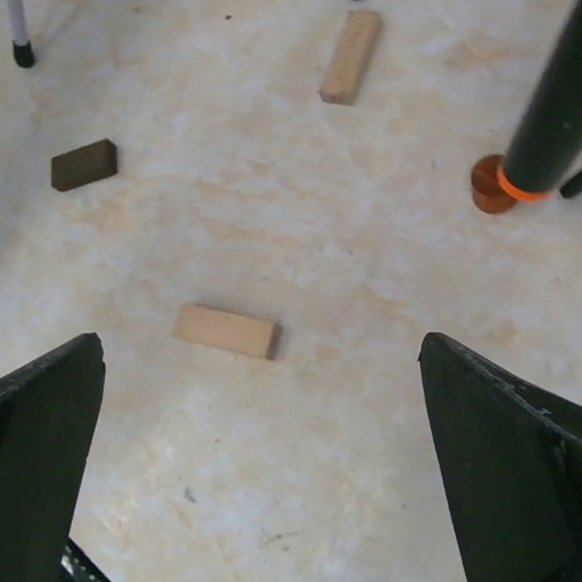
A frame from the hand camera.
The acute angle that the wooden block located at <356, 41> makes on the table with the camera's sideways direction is 69°.
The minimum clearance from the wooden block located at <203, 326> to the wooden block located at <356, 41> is 0.176 m.
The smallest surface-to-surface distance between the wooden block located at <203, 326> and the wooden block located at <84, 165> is 0.151 m.
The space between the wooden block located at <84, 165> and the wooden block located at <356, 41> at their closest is 0.185 m.
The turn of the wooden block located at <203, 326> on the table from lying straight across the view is 17°.
